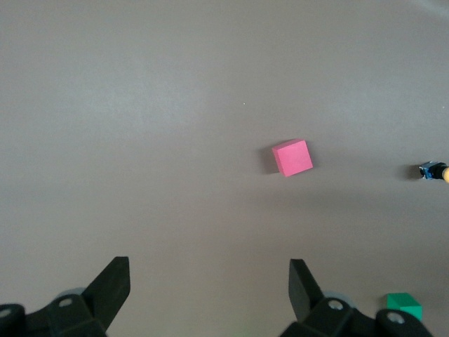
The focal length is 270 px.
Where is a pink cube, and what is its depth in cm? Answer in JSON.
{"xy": [293, 161], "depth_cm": 54.7}
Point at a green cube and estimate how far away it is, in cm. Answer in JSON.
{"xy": [400, 301], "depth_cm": 63.2}
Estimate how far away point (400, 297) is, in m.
0.645
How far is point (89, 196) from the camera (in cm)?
62.1
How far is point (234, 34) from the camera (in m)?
0.561
